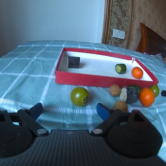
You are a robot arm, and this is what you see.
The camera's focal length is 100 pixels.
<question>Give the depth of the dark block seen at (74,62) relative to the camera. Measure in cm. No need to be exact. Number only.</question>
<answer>26</answer>
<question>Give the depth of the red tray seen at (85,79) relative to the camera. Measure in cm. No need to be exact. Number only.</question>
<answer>21</answer>
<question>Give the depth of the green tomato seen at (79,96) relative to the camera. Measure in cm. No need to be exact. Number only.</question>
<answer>16</answer>
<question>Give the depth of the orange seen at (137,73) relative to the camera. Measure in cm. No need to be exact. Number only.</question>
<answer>25</answer>
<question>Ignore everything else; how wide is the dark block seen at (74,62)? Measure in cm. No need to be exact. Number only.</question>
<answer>3</answer>
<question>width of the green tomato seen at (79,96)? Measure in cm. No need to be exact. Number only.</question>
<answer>3</answer>
